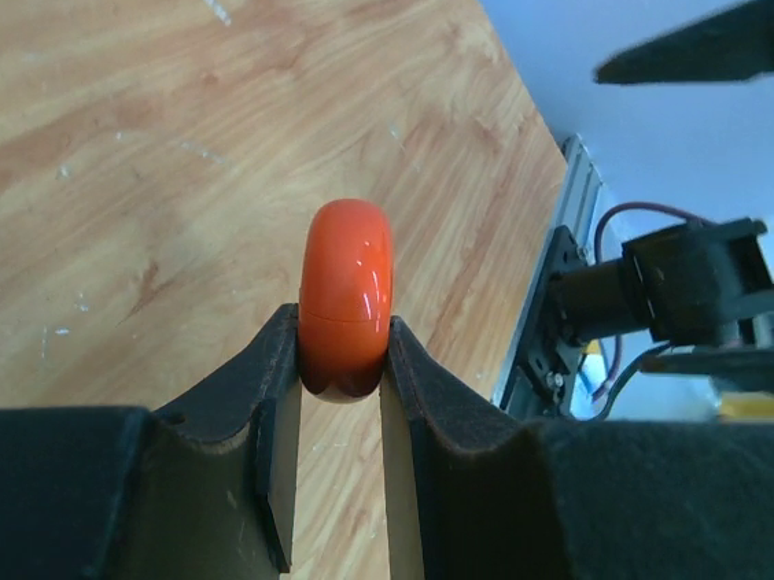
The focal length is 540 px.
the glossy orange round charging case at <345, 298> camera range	11 cm.
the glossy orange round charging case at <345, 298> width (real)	2 cm.
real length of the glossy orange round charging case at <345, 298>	5 cm.
